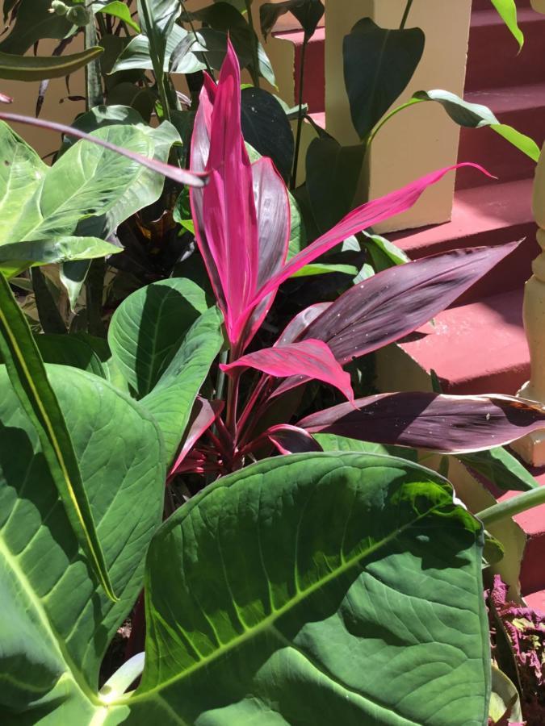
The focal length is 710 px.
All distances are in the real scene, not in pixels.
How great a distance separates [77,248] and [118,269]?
0.55 metres

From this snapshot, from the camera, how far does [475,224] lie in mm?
1645

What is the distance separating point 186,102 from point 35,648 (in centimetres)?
129

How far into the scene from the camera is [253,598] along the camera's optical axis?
1.47 feet

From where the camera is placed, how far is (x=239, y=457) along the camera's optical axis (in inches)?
31.7

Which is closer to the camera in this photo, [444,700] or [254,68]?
[444,700]

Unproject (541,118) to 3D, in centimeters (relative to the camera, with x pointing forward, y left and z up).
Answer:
(181, -68, 62)

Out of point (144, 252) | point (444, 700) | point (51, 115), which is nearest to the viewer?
point (444, 700)

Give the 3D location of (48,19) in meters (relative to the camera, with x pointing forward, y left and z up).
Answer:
(1.16, 0.37, 0.56)

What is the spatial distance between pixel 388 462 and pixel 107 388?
20cm

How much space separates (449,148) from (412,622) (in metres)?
1.39

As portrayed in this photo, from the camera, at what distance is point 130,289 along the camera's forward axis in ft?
4.26

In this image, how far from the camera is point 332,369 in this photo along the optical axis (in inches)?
24.1

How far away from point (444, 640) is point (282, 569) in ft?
0.34

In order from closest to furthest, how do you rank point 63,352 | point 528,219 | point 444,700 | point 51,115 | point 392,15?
point 444,700 → point 63,352 → point 392,15 → point 528,219 → point 51,115

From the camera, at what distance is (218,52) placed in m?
1.20

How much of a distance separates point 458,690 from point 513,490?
56 cm

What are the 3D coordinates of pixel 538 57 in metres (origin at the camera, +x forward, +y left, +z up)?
(1.96, -0.73, 0.84)

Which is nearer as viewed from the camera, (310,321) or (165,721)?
(165,721)

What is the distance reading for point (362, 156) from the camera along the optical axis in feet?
3.99

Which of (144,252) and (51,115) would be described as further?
(51,115)

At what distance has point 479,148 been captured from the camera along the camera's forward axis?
5.85 ft

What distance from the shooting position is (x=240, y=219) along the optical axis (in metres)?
0.69
